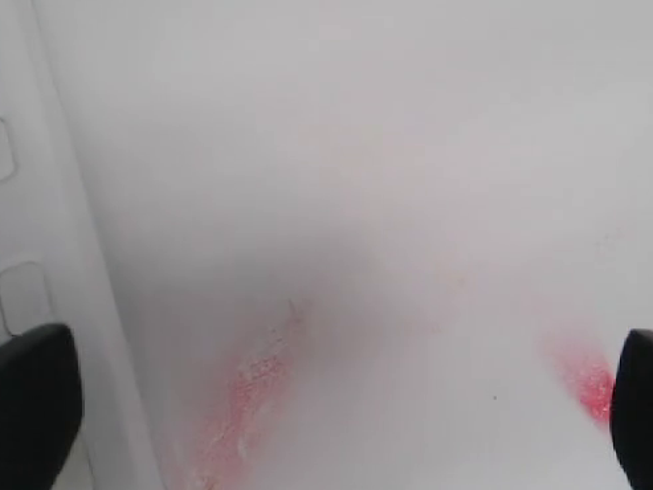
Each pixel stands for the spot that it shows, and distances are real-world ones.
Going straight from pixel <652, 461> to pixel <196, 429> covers 4.8 inches.
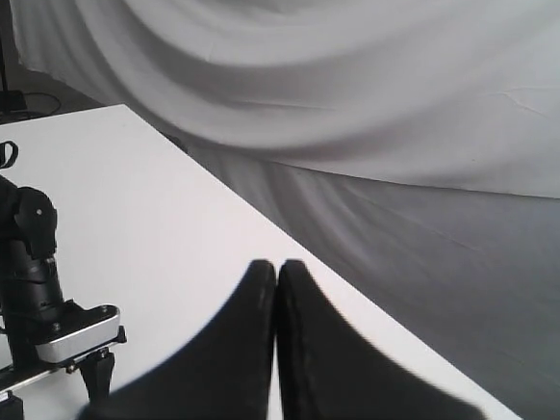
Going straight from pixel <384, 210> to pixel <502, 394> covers 22.3 inches.
